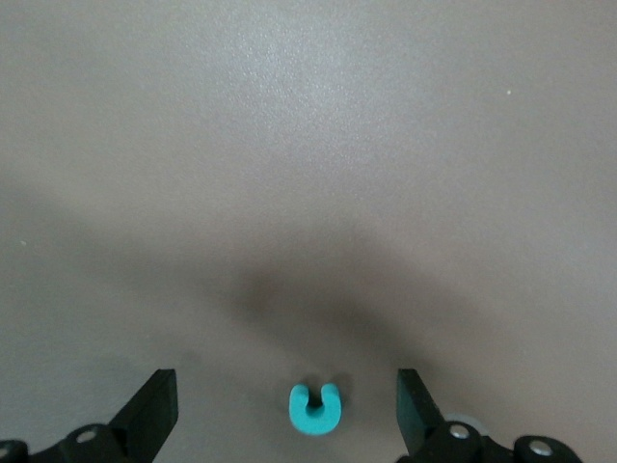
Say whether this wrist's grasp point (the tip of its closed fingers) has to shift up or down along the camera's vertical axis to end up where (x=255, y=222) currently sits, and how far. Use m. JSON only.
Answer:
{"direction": "up", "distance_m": 0.068}

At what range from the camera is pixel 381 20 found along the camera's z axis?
0.153 metres

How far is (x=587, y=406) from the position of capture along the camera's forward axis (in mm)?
181

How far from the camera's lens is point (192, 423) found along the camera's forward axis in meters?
0.181

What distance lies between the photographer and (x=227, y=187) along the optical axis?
6.43 inches

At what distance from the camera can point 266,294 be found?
171mm

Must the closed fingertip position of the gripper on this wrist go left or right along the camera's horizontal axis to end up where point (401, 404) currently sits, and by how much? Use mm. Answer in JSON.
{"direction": "right", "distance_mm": 44}

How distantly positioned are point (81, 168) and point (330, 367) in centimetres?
14.4

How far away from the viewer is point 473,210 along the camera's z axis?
16.5cm

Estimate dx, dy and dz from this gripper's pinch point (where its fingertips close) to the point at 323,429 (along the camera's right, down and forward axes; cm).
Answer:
(1.6, 2.7, 0.7)

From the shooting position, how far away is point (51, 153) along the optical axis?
0.526ft

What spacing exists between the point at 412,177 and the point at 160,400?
0.437ft

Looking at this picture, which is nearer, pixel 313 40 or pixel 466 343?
pixel 313 40

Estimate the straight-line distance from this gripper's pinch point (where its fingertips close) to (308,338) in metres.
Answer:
0.020

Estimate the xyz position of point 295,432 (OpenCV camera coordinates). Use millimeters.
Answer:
(-8, 97, 182)

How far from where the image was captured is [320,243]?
167 millimetres

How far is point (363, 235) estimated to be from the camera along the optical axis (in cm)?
16.7

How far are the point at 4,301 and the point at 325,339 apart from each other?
0.488 ft

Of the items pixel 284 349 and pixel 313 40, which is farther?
pixel 284 349

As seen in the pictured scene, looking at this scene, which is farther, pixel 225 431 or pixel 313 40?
pixel 225 431

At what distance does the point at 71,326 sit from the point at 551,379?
0.752 ft

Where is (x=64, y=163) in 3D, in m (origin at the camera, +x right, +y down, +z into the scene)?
(-0.108, -0.031, 0.161)

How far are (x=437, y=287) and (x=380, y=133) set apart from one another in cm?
7.4

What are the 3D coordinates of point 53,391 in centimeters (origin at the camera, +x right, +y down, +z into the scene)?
(-12.4, 7.5, 17.8)
